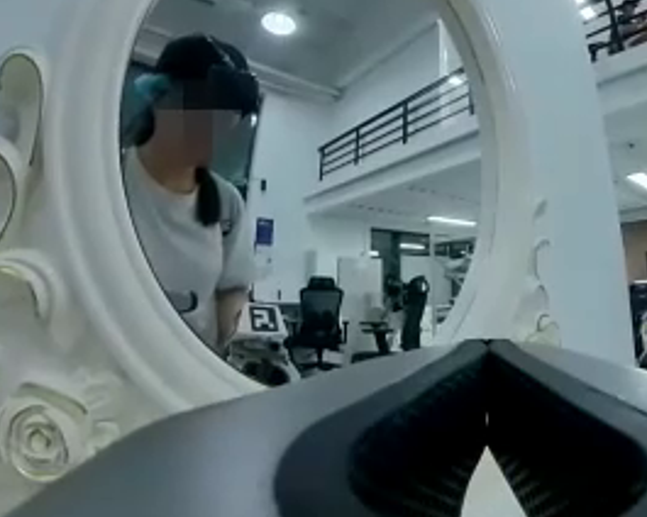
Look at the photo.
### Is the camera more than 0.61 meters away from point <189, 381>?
no

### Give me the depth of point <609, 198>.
about 0.765 meters

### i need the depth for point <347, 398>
about 0.087 meters

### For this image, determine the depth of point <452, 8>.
about 0.459 meters

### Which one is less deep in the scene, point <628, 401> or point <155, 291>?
point <628, 401>

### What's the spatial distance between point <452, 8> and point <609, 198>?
about 0.691 meters

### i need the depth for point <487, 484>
about 0.331 meters

